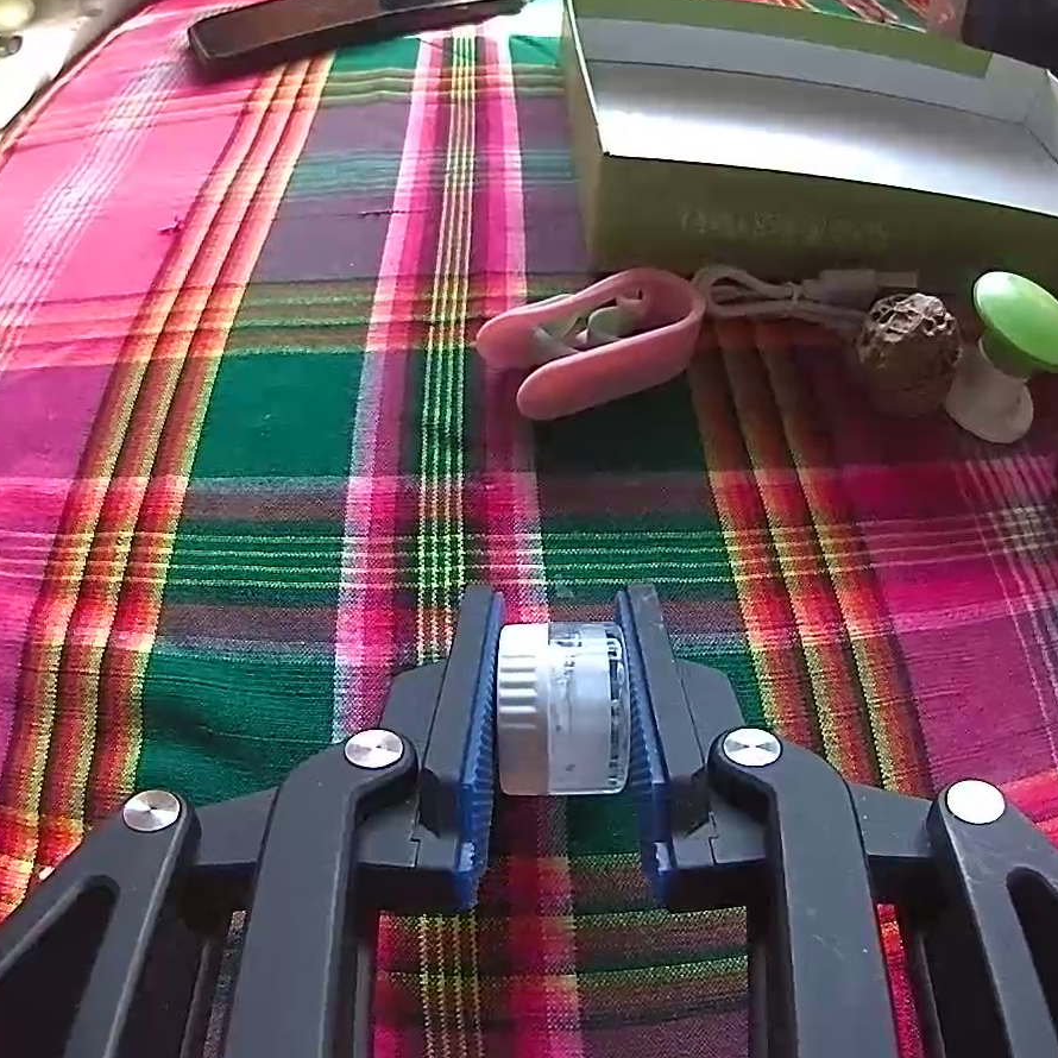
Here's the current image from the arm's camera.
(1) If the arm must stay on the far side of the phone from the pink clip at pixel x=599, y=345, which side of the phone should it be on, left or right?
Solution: Left.
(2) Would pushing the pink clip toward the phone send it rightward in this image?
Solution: No.
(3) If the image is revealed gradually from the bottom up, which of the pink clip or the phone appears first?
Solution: The pink clip.
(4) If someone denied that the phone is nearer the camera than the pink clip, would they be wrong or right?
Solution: Right.
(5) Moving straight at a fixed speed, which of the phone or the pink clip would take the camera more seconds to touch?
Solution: The phone.
